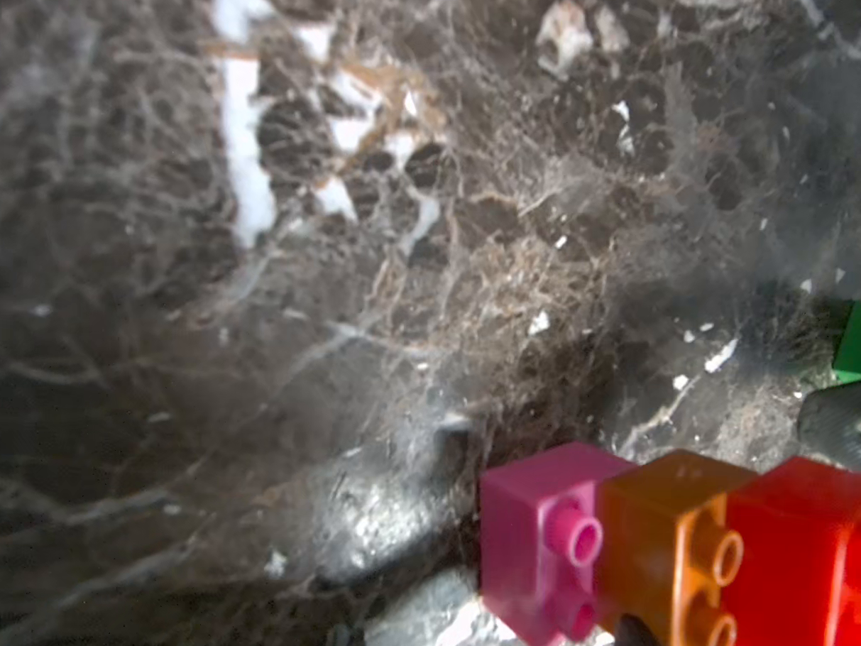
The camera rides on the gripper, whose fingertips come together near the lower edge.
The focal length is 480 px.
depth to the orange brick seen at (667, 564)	86 mm
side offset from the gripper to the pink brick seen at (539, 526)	Right by 12 mm
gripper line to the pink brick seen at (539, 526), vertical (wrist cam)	Up by 20 mm
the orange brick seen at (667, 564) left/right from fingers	Right by 34 mm
